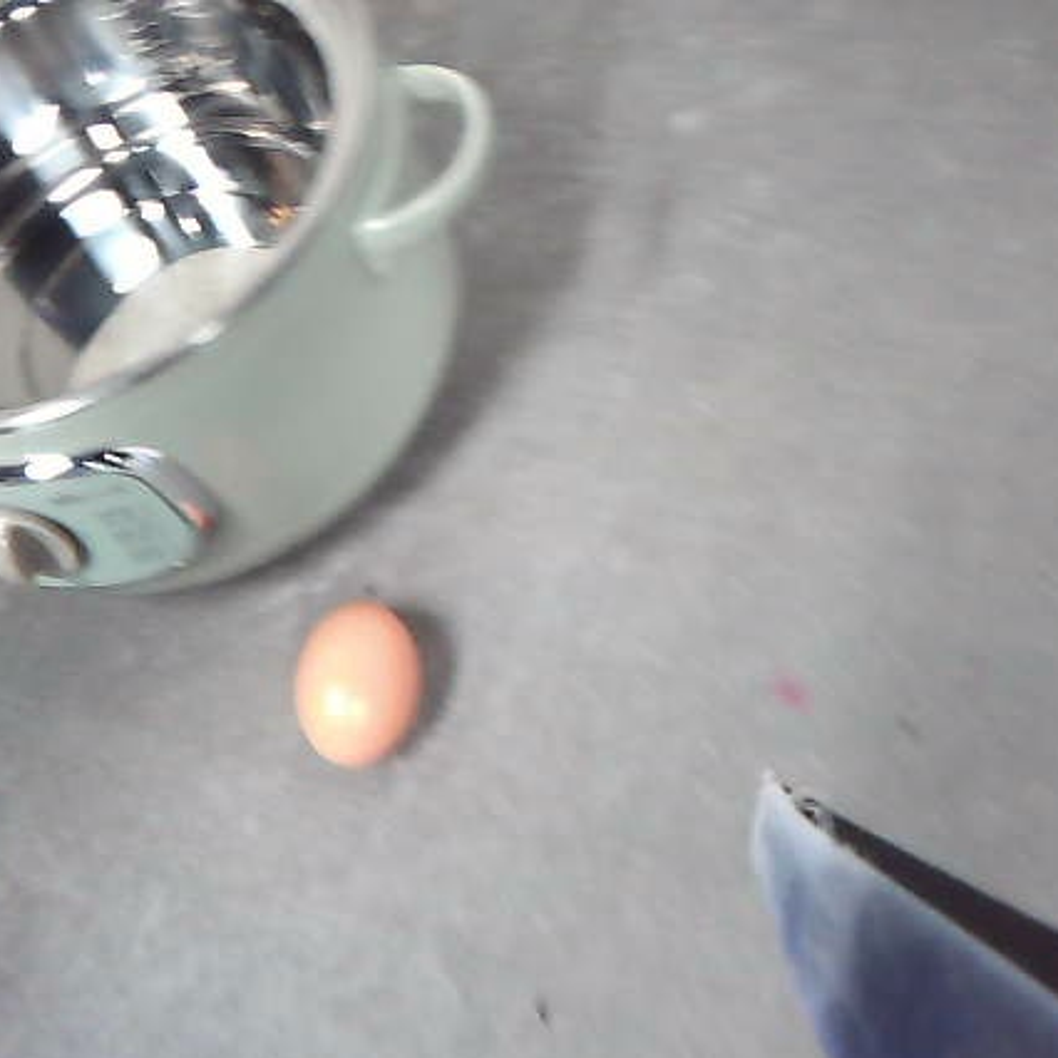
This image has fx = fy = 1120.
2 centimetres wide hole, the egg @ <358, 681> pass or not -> No
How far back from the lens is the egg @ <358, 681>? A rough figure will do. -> 0.38 metres
